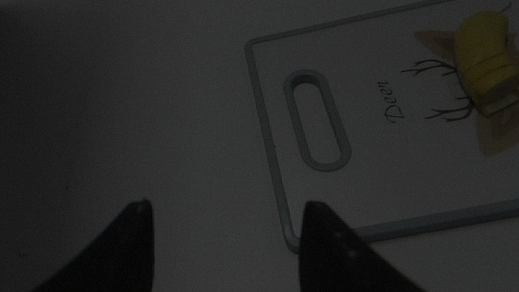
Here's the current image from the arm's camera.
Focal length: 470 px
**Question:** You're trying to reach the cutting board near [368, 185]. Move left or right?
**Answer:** right

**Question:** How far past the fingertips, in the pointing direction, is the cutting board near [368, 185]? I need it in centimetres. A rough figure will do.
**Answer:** 21 cm

